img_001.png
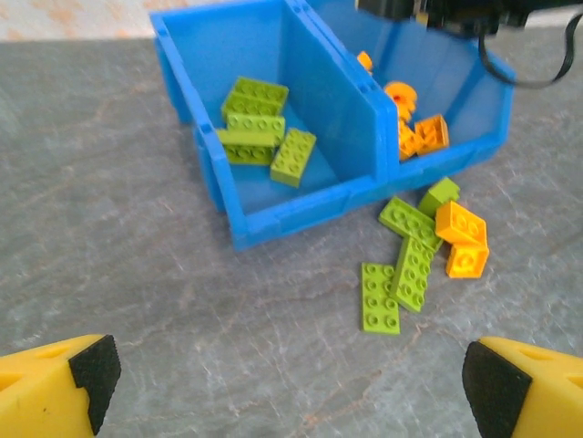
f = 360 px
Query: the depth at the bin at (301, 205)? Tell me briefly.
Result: It's roughly 31.2 centimeters from the lens.
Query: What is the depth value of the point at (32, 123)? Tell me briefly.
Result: Depth: 41.4 centimeters.
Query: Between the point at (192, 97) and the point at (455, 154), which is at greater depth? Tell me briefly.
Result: The farther one is the point at (455, 154).
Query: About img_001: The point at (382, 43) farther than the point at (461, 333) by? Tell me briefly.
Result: 16.6 centimeters behind.
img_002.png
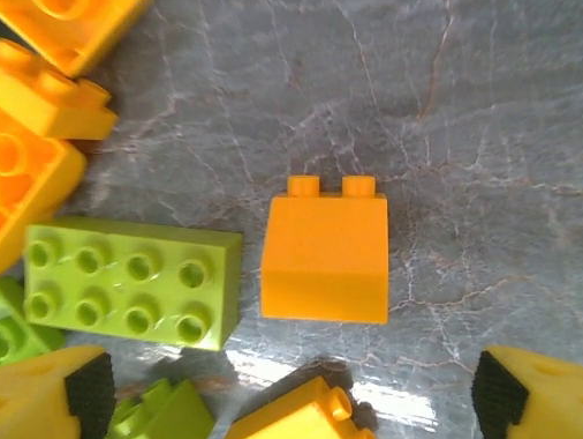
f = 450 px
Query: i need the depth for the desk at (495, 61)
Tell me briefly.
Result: About 12.5 centimeters from the camera.
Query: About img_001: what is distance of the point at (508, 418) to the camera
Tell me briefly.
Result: 7.6 centimeters from the camera.
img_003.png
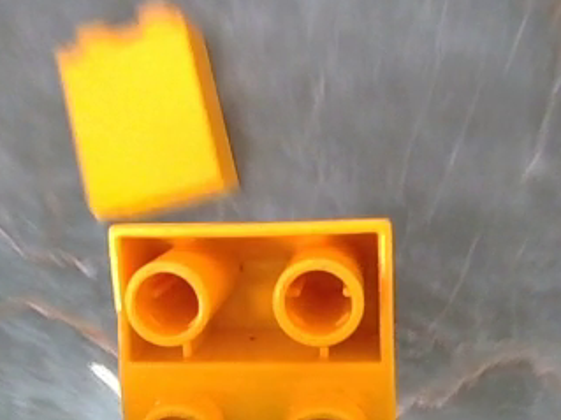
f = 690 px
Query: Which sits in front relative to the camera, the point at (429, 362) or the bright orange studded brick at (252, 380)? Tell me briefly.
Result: The bright orange studded brick at (252, 380) is in front.
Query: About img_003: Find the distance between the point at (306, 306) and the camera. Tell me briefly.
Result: Its depth is about 8.0 centimeters.
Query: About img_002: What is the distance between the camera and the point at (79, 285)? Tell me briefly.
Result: Depth: 13.7 centimeters.
